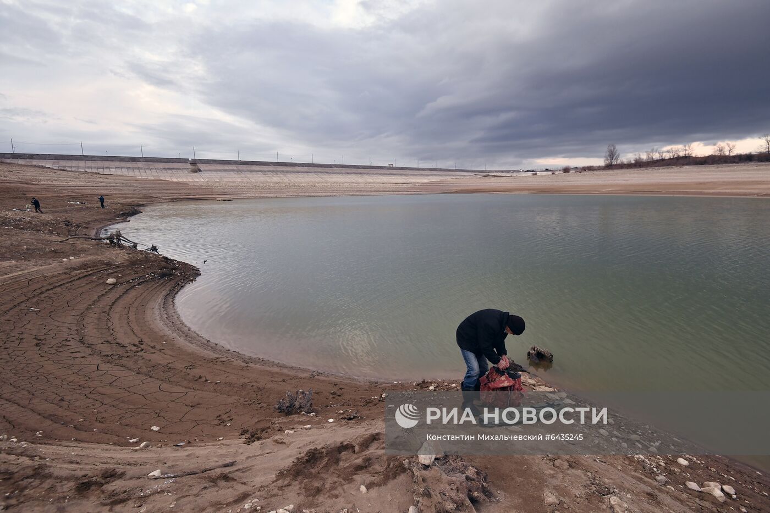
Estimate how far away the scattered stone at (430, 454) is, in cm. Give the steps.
Opposite edges: (418, 462), (439, 444)
True span ≈ 30.9 cm
Apparent span = √((439 - 418)² + (462 - 444)²) = 28 px
Focal length ≈ 350 px
Depth = focal length × true span / apparent span = 350 × 30.9 / 28 = 386.2 cm
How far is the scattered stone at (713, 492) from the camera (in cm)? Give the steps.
Opposite edges: (702, 486), (725, 500)
True span ≈ 32.4 cm
Apparent span = √((725 - 702)² + (500 - 486)²) = 27 px
Depth = focal length × true span / apparent span = 350 × 32.4 / 27 = 420.0 cm
